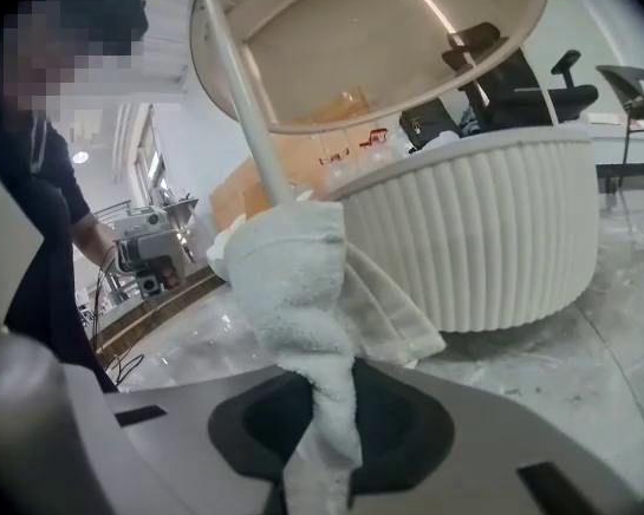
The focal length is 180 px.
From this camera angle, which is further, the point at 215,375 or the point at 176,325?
the point at 176,325

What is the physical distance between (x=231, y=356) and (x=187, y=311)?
3.154 ft

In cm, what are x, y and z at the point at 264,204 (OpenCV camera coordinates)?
(-39.5, -36.1, 118.7)

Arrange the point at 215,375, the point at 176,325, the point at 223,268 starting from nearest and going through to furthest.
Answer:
the point at 215,375 → the point at 176,325 → the point at 223,268

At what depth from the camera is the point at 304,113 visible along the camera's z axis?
1.220 meters

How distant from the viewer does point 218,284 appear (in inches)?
54.27

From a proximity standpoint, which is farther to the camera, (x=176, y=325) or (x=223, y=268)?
(x=223, y=268)

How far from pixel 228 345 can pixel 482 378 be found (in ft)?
1.513

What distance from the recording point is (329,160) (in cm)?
108.4

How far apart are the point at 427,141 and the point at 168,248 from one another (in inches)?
55.63

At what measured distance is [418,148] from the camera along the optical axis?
3.405ft

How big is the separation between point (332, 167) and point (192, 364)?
1.137 m

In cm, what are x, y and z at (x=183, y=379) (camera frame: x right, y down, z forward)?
(-29.9, 25.1, 28.0)

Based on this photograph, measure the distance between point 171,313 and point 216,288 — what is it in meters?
0.397

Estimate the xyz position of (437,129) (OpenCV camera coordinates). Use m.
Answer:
(0.754, -0.879, 0.931)

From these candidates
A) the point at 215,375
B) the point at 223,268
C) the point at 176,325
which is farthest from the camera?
the point at 223,268

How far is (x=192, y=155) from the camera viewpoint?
203.4 cm

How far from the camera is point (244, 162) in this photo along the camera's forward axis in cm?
160.9

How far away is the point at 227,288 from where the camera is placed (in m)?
1.117

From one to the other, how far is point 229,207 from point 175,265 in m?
1.936

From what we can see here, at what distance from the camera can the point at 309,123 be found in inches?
48.21

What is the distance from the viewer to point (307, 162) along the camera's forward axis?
129.4 centimetres
